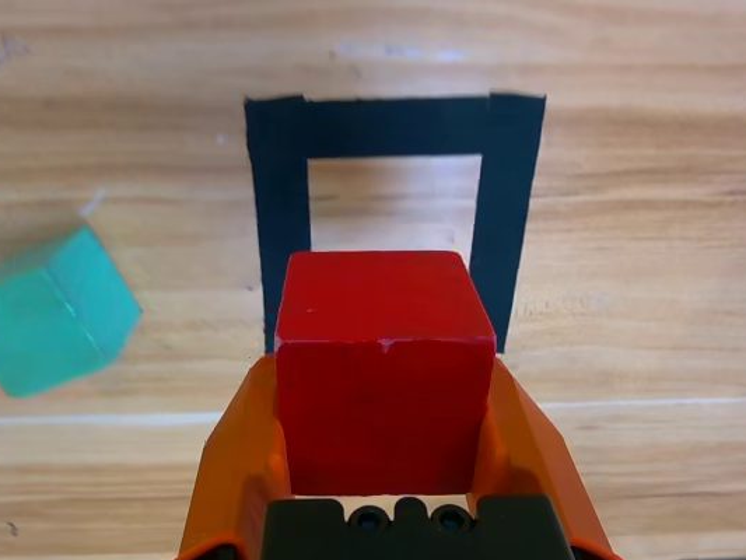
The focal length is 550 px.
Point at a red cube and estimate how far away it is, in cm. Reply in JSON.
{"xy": [385, 336], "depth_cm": 10.2}
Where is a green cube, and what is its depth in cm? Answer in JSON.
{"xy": [52, 314], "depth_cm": 17.6}
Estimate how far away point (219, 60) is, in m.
0.178
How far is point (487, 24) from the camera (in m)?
0.176
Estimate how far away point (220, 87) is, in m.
0.182
